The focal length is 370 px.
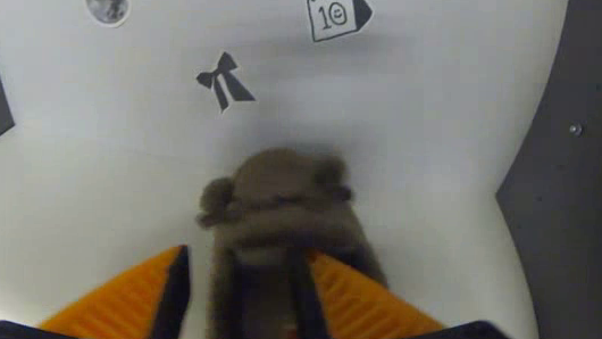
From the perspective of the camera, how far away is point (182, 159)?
30.0 cm

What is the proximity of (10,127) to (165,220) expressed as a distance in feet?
0.803

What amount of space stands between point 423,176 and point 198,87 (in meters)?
0.200

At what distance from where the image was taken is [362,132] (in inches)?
10.63

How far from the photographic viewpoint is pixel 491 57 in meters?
0.221

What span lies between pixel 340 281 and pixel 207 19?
203mm

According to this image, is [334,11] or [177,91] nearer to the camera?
[334,11]

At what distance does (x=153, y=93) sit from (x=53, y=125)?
0.451ft

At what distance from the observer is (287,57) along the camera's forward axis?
9.24 inches

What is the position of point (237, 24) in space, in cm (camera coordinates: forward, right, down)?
(22.1, -4.1, -11.0)

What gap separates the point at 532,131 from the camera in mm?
240

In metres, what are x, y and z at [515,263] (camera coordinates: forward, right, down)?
(0.224, 0.157, 0.085)

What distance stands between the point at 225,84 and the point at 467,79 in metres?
0.179

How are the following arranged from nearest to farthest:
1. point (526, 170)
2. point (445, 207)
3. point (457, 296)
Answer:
1. point (457, 296)
2. point (526, 170)
3. point (445, 207)

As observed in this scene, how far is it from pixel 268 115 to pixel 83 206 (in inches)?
6.41

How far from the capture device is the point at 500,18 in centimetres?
20.1

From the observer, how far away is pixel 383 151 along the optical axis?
0.279 metres

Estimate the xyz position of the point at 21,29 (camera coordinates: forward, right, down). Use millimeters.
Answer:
(228, -252, -133)

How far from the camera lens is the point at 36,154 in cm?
27.4

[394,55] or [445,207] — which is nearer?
[394,55]

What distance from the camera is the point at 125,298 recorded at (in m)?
0.105

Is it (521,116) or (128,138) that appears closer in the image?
(521,116)

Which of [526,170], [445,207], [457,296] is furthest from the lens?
[445,207]
